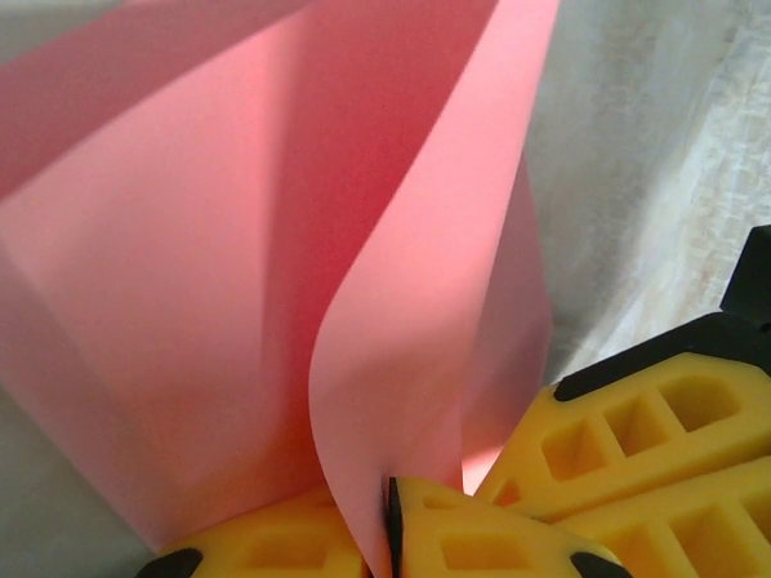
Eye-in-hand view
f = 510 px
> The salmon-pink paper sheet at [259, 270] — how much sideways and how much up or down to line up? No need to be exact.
2 centimeters left and 5 centimeters up
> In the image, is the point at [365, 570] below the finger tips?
yes
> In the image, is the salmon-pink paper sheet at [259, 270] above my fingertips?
yes
